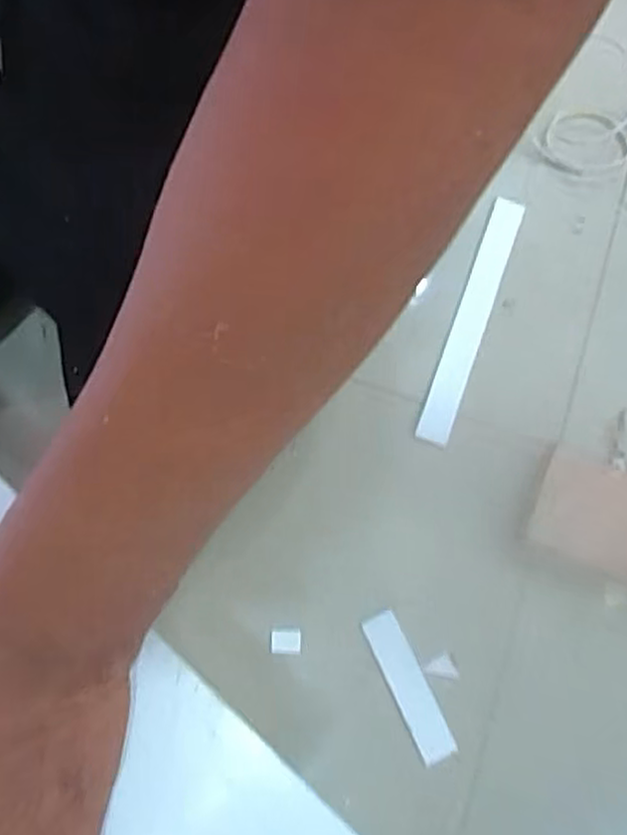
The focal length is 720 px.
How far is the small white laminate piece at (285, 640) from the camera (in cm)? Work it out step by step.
Endpoints: (270, 642), (301, 642)
Physical size: about 2.4 cm
Size in pixels = 301 - 270 = 31 px
Distance = focal length * physical size / size in pixels = 720 * 2.4 / 31 = 55.7 cm
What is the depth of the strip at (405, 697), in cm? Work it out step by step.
Endpoints: (375, 615), (443, 760)
Physical size: about 11.8 cm
Size in pixels = sqrt((443 - 375)^2 + (760 - 615)^2) = 160 px
Distance = focal length * physical size / size in pixels = 720 * 11.8 / 160 = 53.1 cm
